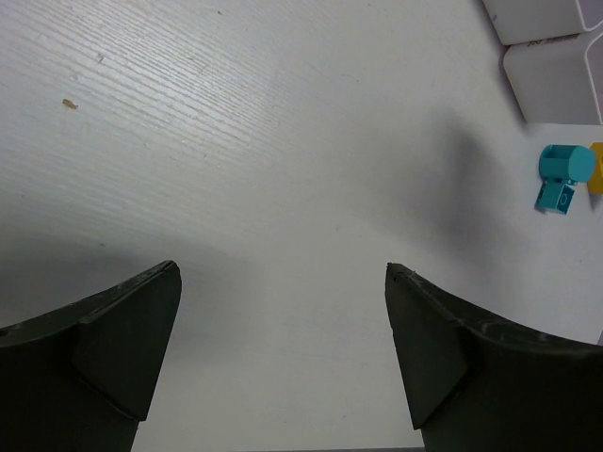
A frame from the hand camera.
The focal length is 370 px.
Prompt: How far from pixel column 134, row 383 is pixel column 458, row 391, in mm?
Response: 88 mm.

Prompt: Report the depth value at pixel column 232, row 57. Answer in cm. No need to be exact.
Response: 23 cm.

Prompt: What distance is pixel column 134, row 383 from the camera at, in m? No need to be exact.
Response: 0.11 m.

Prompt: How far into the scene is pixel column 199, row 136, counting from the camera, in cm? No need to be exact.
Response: 23 cm.

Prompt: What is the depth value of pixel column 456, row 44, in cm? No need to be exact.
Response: 32 cm.

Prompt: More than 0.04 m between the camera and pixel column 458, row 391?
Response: Yep.

